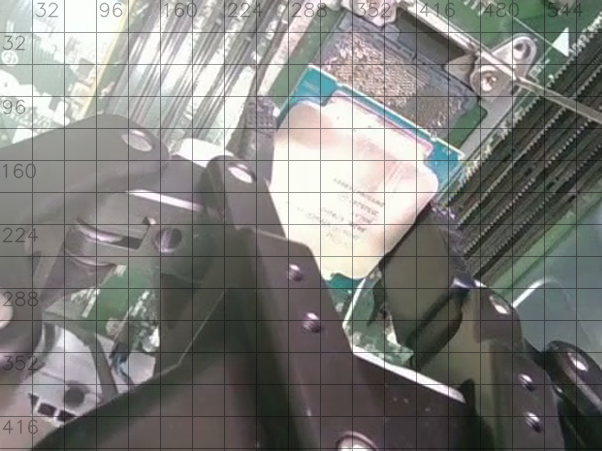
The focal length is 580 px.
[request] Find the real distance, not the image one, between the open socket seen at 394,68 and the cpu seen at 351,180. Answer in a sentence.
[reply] distance from the open socket seen at 394,68 to the cpu seen at 351,180 is roughly 58 mm
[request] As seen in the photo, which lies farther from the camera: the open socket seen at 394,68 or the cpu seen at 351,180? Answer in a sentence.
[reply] Between the cpu seen at 351,180 and the open socket seen at 394,68, the one that lies farther from the camera is the open socket.
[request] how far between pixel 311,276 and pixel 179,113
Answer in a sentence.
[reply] The 3D distance between pixel 311,276 and pixel 179,113 comes to 120 mm.
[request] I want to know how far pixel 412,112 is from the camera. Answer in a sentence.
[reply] The distance between the lens and pixel 412,112 is 191 mm.
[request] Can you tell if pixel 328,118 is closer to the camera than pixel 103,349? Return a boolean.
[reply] True
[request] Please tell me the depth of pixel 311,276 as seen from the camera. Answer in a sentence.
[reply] The range from the camera to pixel 311,276 is 88 mm.
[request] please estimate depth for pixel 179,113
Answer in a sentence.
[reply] Judging by eye, pixel 179,113 is 191 mm from the camera.
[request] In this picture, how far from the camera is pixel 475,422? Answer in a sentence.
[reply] Judging by eye, pixel 475,422 is 86 mm from the camera.
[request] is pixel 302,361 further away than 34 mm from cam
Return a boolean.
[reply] True
